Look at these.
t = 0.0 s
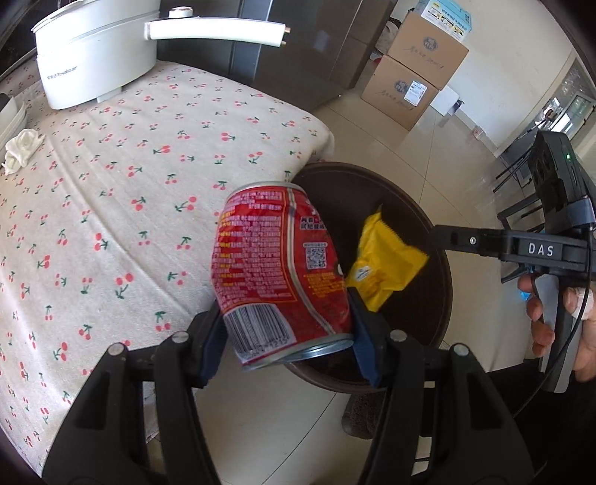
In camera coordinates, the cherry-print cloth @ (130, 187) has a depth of 0.157 m.
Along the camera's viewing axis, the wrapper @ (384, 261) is 0.232 m out.
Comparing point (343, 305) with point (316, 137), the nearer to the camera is point (343, 305).
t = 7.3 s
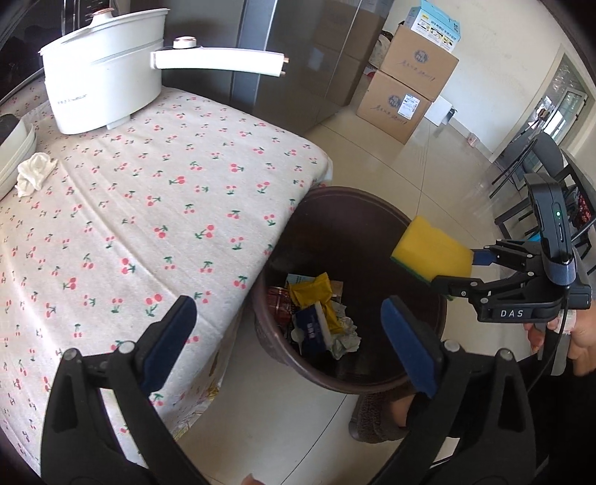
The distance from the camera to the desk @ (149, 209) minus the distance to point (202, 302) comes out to 0.034 m.
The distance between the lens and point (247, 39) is 0.310 m.
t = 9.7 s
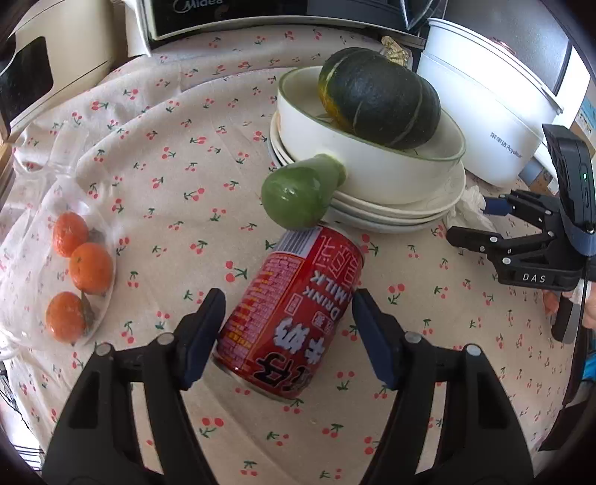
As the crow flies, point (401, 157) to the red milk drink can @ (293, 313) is 0.091 m.
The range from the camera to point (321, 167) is 0.104 m.
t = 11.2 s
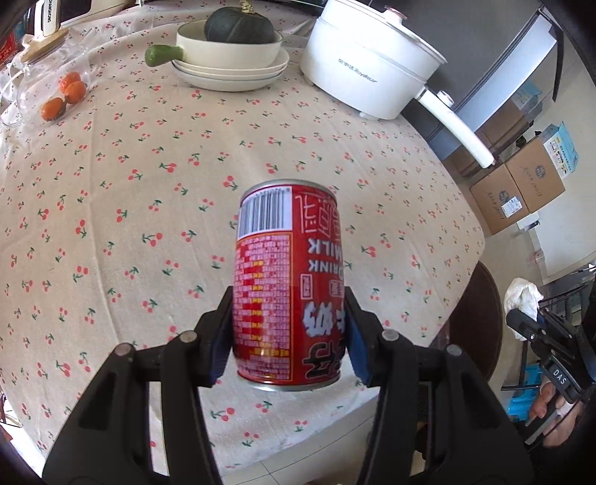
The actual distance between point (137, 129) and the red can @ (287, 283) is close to 0.248 m.
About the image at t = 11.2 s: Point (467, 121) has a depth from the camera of 0.360 m.
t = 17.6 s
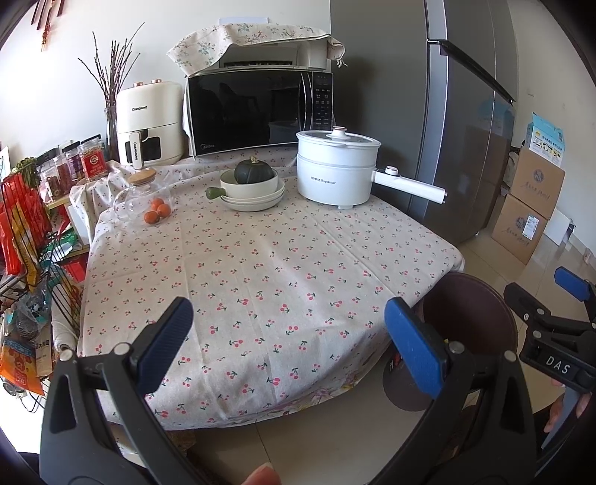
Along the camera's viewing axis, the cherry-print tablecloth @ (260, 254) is 0.437 m out.
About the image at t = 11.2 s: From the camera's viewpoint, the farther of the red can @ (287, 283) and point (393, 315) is point (393, 315).
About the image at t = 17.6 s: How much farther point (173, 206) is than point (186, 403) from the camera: 0.395 m.
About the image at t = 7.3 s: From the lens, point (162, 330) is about 0.076 m away.
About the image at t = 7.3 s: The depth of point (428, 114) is 1.524 m.
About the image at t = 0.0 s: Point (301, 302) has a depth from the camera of 0.088 m.
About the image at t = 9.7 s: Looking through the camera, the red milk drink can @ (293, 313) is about 0.089 m away.
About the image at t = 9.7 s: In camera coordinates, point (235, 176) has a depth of 0.190 m.
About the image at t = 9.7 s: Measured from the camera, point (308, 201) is 0.095 m away.
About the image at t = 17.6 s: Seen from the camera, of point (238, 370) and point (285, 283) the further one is point (285, 283).
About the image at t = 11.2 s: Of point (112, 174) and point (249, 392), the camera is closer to point (249, 392).
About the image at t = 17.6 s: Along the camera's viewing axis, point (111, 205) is 0.574 m out.
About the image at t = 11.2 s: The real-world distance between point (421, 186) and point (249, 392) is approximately 0.344 m.
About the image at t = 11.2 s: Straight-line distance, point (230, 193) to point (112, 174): 0.125 m.
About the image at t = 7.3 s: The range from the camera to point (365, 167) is 0.830 m.
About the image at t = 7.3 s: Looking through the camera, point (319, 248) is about 0.404 m away.
